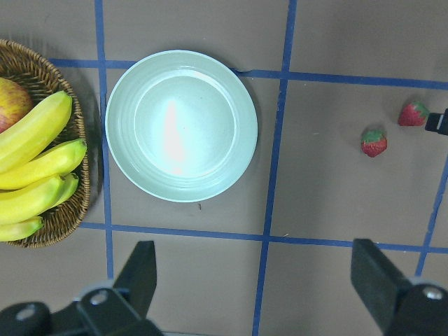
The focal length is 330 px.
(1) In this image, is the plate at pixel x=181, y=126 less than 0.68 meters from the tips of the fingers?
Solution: yes
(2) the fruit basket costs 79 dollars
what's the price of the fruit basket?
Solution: 79 dollars
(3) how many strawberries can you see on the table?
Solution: two strawberries
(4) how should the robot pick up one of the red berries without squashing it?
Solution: grip it gently
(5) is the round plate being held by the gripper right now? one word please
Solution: no
